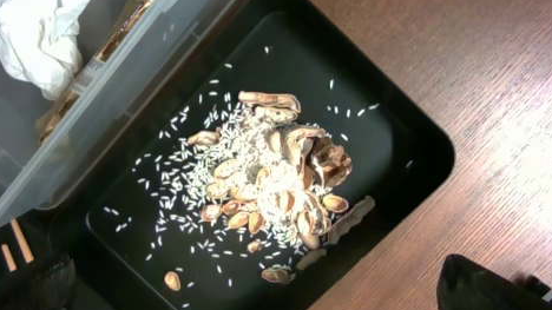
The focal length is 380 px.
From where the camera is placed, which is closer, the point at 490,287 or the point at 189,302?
the point at 490,287

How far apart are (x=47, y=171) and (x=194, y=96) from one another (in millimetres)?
121

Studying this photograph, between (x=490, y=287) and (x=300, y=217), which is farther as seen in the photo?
(x=300, y=217)

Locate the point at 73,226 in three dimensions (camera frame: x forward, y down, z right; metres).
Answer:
(0.325, 0.063, -0.176)

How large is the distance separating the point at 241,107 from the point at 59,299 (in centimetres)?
23.1

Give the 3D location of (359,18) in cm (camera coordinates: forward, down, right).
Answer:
(29.4, -10.6, 6.4)

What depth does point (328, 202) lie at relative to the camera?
12.33 inches

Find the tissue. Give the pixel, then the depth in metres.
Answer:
(39, 8), 0.260 metres

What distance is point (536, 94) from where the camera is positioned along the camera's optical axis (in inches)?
11.83

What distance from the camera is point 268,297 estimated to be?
13.14 inches

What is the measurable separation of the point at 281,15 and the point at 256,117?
0.08 m

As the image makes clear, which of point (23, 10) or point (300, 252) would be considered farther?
point (300, 252)

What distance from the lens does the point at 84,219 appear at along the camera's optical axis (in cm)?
32.8

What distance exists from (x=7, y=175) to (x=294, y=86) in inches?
10.23

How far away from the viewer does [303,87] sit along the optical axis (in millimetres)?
303

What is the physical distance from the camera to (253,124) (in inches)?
12.06

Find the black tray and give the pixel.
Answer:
[386,145]

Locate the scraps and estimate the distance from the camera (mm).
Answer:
(280, 176), 306 mm

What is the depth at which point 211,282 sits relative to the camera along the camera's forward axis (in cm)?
33.4

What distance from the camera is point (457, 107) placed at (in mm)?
304

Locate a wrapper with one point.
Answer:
(120, 21)
